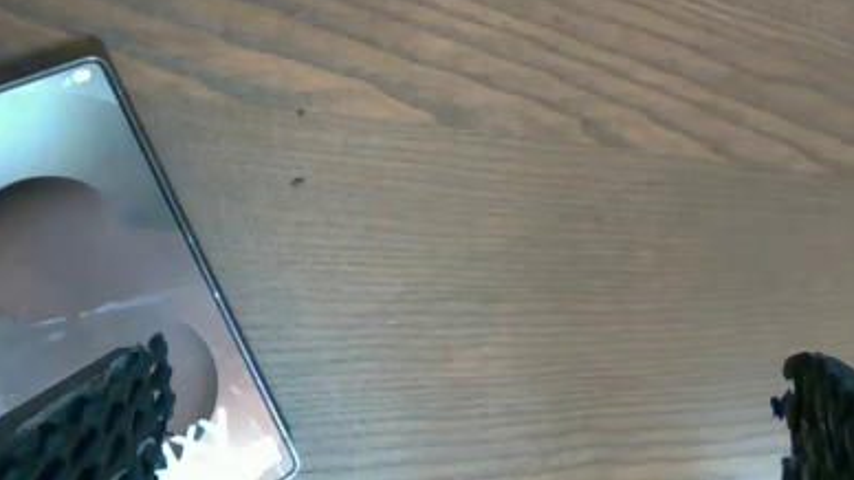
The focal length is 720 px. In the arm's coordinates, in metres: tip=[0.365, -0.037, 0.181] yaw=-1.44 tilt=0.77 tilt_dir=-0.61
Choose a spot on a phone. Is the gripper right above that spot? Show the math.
Phone: pixel (7, 197)
Spot straight below the gripper: (202, 270)
Error right in the image ~ -0.056 m
Error up in the image ~ 0.024 m
Image right, in the arm's axes = (cos(yaw), sin(yaw)) = (cos(-1.44), sin(-1.44)) = (0.130, -0.991)
Image up, in the arm's axes = (-sin(yaw), cos(yaw)) = (0.991, 0.130)
Move = error right * image right + error up * image up = -0.056 * (0.130, -0.991) + 0.024 * (0.991, 0.130) = (0.017, 0.059) m
New position = tip + move = (0.365, -0.037) + (0.017, 0.059) = (0.382, 0.022) m
Length of the move = sqrt(0.017**2 + 0.059**2) = 0.061 m
Lined up (within 0.02 m)? 0.061 >= 0.02, so no
